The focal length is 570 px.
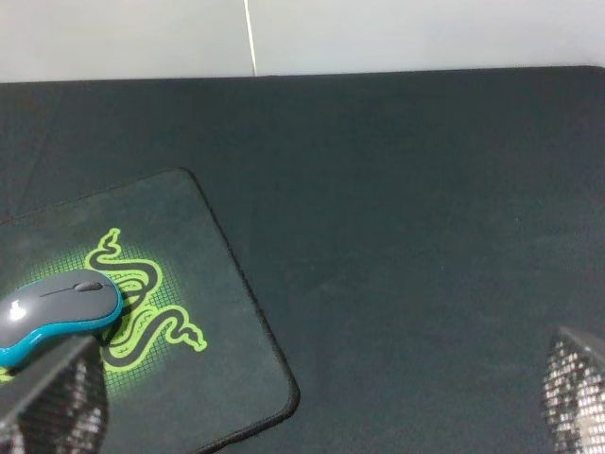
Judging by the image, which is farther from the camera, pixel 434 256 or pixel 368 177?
pixel 368 177

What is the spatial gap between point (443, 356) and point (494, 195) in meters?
0.17

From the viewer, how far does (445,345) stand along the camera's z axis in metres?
0.41

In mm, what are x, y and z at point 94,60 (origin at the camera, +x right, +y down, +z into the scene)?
(-234, -187, 646)

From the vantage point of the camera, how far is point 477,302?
0.44m

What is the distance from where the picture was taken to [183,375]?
401mm

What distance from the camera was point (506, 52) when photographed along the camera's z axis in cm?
63.3

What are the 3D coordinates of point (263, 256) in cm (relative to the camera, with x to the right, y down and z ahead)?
(-3.4, 2.4, 47.2)

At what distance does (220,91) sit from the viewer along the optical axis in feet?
2.08

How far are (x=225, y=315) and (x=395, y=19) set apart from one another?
36.5cm

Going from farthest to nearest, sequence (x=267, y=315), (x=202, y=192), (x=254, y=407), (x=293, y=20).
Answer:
(x=293, y=20) > (x=202, y=192) > (x=267, y=315) > (x=254, y=407)

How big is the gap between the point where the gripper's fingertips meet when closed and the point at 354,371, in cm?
29.2

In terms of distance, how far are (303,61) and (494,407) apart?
0.41 metres

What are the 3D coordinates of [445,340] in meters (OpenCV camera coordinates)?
(0.102, 0.081, 0.418)

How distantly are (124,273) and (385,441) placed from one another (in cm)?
23.6

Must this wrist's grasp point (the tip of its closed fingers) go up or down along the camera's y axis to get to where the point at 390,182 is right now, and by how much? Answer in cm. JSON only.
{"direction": "up", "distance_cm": 7.2}

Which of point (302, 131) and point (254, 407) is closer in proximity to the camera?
point (254, 407)

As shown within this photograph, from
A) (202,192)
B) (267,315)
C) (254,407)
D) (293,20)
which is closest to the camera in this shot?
(254,407)

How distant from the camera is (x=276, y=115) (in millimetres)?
601

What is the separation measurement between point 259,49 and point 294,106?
79mm

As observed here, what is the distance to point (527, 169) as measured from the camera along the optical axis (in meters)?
0.54

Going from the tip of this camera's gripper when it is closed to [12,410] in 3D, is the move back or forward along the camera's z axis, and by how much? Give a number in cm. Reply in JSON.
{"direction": "back", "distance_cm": 3.6}

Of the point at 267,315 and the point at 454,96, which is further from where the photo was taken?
the point at 454,96

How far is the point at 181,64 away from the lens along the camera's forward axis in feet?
2.12

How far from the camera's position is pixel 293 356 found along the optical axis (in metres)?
0.41

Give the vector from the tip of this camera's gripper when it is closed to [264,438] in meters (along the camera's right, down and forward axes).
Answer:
(-0.028, 0.105, 0.252)

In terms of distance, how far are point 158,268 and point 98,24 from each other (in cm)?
30.9
